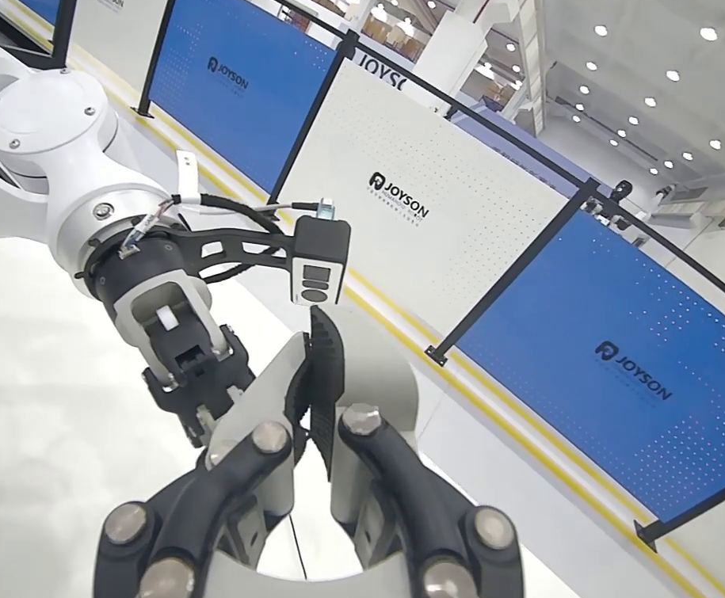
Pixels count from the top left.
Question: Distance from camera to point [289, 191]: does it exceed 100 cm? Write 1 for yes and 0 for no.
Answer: 1

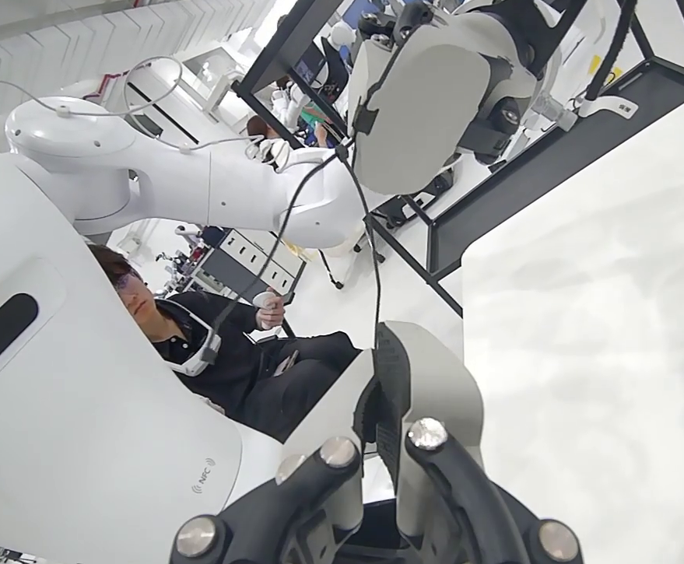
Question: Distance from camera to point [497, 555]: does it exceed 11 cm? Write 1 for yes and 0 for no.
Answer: 0

